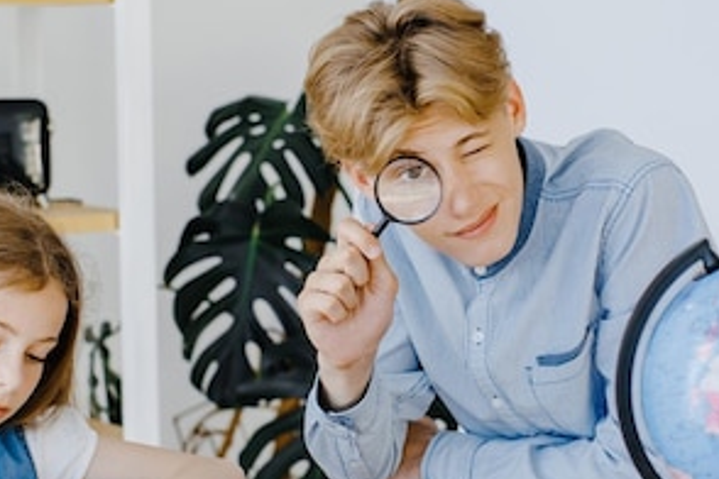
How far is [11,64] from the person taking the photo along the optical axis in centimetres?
374

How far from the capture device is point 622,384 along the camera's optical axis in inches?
63.7

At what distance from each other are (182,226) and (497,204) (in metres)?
2.23

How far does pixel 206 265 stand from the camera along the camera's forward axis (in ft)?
14.6

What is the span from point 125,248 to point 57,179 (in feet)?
2.04

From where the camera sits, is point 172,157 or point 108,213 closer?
point 108,213

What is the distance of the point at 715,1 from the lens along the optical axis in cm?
288

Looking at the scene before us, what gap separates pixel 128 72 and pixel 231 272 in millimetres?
535

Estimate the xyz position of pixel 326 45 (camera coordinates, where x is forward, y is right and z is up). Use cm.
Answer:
(208, -3, 19)

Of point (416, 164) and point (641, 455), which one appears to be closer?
point (641, 455)

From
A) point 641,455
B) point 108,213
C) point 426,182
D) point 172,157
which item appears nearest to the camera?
point 641,455

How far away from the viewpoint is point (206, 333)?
441 centimetres

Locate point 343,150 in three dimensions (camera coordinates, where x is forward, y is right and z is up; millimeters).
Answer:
(2032, -16, 87)

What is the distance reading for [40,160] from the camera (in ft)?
10.9

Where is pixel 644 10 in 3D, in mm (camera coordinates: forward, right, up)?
(2988, 408, 328)

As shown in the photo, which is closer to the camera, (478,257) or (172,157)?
(478,257)

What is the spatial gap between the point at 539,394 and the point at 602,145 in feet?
0.88

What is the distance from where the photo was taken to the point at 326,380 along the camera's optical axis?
210cm

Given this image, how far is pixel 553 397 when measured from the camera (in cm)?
212

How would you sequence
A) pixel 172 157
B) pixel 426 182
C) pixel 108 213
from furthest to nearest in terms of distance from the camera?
pixel 172 157 > pixel 108 213 > pixel 426 182

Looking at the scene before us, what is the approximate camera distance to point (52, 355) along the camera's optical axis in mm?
2156

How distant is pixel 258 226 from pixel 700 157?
104 cm

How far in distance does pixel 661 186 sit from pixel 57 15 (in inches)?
80.1
